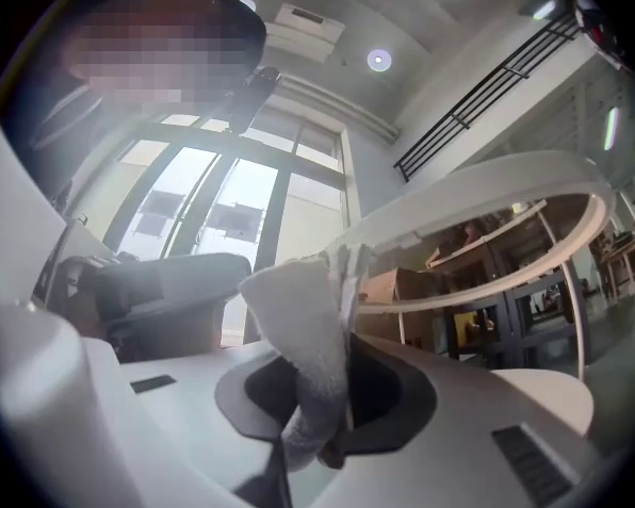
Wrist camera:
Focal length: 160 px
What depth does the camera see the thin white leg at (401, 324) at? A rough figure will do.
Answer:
0.5 meters.
